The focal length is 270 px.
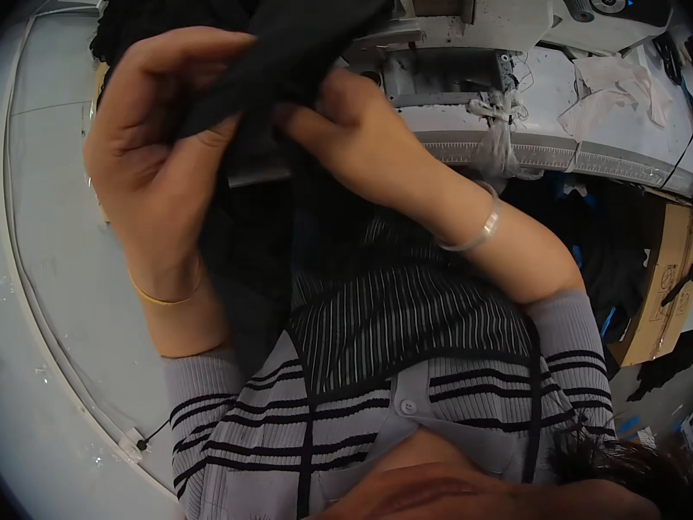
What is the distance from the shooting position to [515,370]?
0.16 metres

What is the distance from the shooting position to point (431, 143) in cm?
24.2

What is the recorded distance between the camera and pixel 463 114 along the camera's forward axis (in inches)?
8.46

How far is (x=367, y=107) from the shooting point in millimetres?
139

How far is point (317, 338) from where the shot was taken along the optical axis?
22.7 cm

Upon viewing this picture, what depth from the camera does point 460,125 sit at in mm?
220

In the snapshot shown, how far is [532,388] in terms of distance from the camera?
147 millimetres

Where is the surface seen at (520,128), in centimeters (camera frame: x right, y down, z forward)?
(17.2, -12.9, 19.9)

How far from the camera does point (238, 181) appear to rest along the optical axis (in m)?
0.32

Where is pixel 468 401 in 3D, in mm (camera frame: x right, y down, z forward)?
(84, 97, 151)

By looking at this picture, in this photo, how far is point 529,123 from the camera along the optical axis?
0.19 m
